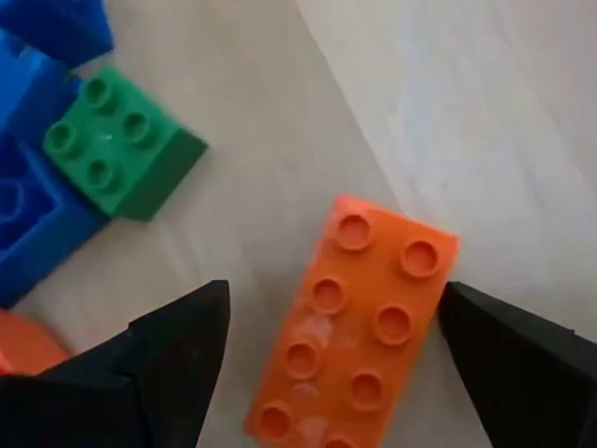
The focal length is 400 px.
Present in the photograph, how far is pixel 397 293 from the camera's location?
8.6 cm

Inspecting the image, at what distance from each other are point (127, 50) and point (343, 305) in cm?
10.4

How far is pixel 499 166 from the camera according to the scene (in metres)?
0.103

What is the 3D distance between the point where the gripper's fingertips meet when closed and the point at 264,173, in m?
0.040

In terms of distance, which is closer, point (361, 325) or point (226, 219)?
point (361, 325)

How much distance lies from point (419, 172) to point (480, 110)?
23mm

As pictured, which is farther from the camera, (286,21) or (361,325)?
(286,21)

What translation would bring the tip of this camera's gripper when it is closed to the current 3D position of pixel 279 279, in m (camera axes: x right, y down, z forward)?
(-0.017, -0.004, 0.003)

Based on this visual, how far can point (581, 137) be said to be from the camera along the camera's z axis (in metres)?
0.100

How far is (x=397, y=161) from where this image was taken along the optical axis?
0.355ft

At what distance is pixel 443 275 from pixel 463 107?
4.9 cm

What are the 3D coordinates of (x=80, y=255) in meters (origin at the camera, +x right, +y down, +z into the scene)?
(-0.067, 0.010, 0.123)

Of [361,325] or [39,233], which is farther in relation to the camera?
[39,233]

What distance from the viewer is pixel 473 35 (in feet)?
0.350

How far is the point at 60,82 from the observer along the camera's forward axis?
11.0cm

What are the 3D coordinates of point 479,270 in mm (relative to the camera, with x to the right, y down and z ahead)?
(46, 12, 102)

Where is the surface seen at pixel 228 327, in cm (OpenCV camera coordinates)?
(-1.8, 2.7, 10.3)

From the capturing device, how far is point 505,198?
0.102 metres

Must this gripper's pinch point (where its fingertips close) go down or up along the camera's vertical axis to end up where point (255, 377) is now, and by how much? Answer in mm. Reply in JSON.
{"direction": "down", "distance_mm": 23}

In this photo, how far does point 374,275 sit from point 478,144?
0.155 ft

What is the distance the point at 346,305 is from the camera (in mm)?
88

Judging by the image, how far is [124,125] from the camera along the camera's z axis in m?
0.104

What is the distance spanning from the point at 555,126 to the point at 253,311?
3.67 inches

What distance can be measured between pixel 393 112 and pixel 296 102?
27 mm

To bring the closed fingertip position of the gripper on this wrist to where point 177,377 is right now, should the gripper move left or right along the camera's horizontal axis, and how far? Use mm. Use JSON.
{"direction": "left", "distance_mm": 33}
